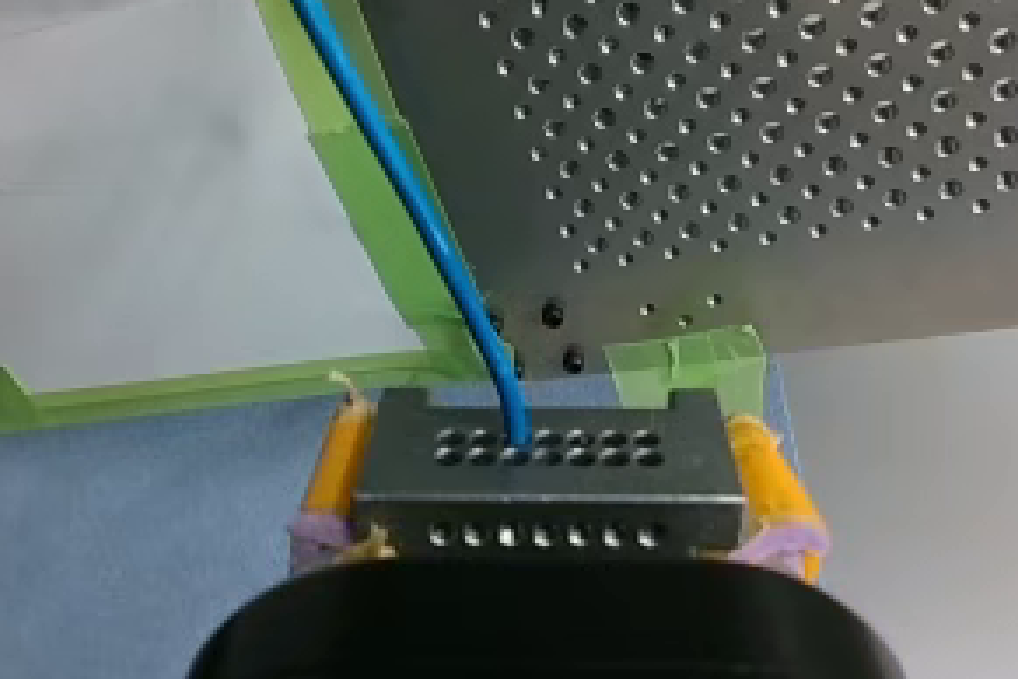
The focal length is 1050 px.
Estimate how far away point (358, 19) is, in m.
0.391
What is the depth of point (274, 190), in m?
0.454
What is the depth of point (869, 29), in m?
0.365
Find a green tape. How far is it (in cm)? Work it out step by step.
Position in the image: (715, 358)
Edges: (610, 371), (764, 371)
Span in the image = 764 − 610 = 154 px
Actual span ≈ 7.1 cm
Distance from the camera = focal length × actual span / span in the image = 1050 × 7.1 / 154 = 48.4 cm
